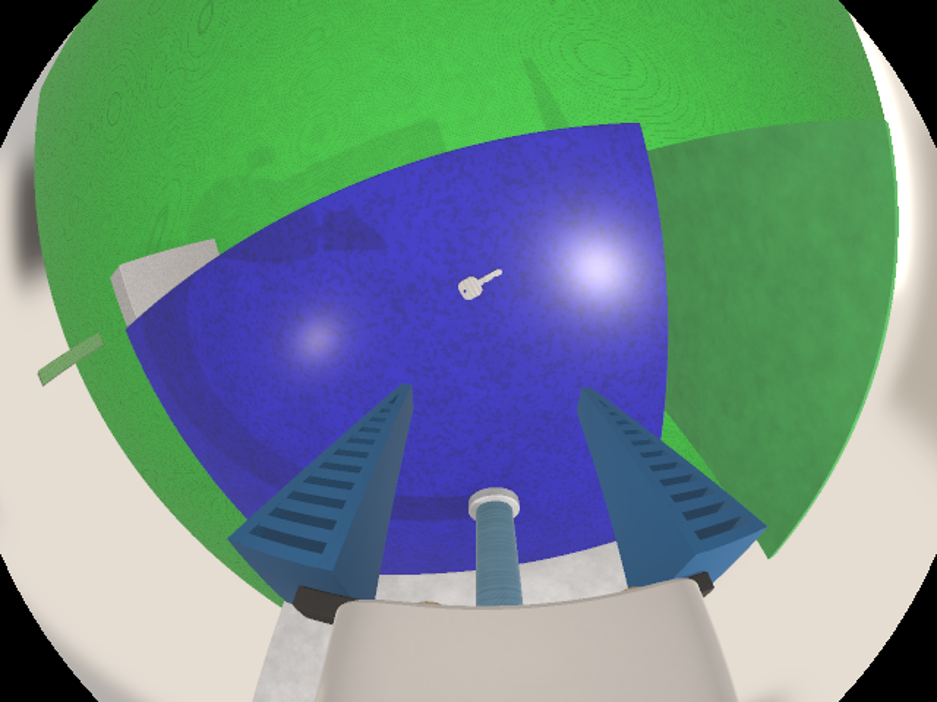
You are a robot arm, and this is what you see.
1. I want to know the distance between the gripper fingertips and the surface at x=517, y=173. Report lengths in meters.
Estimated at 0.281 meters.
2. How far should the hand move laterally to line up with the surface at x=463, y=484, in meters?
Roughly 0.025 meters left for the surface at x=463, y=484.
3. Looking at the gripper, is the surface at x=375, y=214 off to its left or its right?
Pretty sure it's left.
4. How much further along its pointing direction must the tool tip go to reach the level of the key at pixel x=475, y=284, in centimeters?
24.7 centimeters or so.
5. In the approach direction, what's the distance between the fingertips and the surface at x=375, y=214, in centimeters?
The surface at x=375, y=214: 24.9 centimeters.
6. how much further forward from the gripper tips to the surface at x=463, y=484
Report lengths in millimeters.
Something like 250 millimeters.
